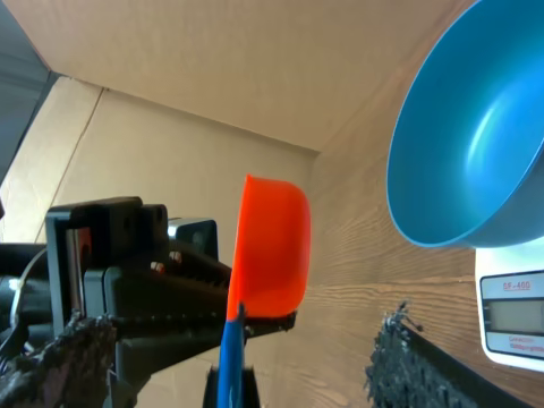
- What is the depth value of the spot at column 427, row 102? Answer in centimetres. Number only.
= 31.9
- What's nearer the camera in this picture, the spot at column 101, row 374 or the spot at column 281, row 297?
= spot at column 101, row 374
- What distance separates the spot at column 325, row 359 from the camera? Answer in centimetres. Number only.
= 63.1
